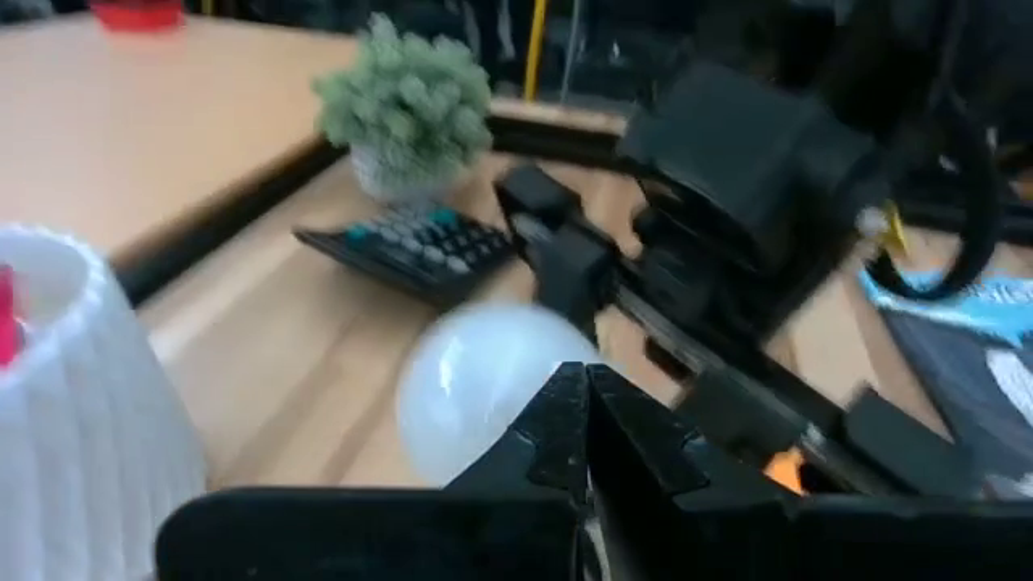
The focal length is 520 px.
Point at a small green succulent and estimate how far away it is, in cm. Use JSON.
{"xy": [407, 102], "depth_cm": 39.7}
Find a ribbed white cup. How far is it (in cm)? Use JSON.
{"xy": [102, 454], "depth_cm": 17.7}
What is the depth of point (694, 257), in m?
0.171
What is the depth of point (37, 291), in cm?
19.9
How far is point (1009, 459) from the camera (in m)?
0.295
